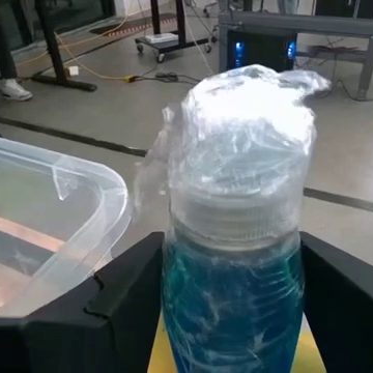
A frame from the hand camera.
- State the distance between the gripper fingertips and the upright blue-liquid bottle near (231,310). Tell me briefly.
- My estimate: 2.7 cm.
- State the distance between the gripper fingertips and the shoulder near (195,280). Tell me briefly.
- My estimate: 2.7 cm.
